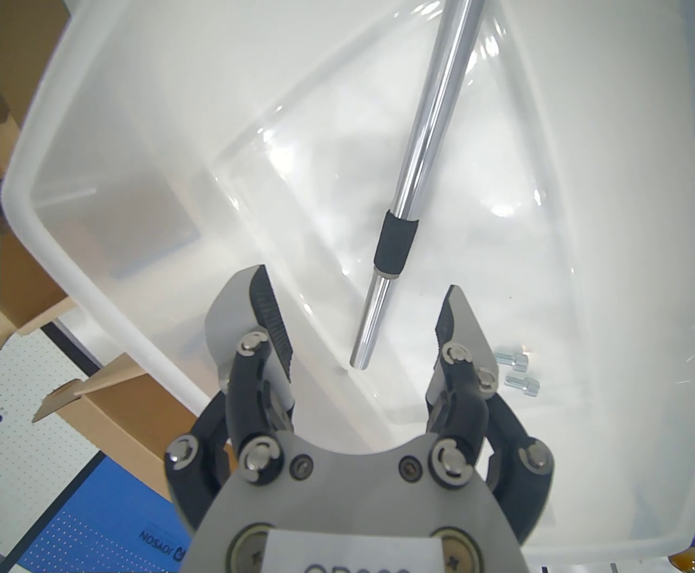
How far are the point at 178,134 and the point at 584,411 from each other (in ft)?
1.099

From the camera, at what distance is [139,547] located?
127.8cm

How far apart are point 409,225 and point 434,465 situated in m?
0.104

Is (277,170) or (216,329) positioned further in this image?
(277,170)

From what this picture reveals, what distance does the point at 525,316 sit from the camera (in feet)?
0.517

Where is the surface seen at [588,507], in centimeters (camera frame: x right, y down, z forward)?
(28.0, 25.1, 25.8)

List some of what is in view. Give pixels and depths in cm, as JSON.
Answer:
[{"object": "tub", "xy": [69, 277], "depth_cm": 10.1}]

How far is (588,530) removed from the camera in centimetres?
28.3

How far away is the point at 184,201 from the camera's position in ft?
0.531

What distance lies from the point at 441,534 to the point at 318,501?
26 millimetres

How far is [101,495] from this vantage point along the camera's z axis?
4.092 ft

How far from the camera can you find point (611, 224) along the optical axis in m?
0.120

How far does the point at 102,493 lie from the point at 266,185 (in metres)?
2.031

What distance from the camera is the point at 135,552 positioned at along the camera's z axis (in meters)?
1.256

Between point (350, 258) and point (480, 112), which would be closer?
point (480, 112)

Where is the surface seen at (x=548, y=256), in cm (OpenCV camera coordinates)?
(11.1, -1.7, 13.6)

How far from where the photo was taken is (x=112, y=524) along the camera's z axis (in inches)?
48.59

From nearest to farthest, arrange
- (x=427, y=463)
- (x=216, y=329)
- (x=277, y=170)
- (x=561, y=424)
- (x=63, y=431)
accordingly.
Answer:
(x=427, y=463) < (x=216, y=329) < (x=277, y=170) < (x=561, y=424) < (x=63, y=431)
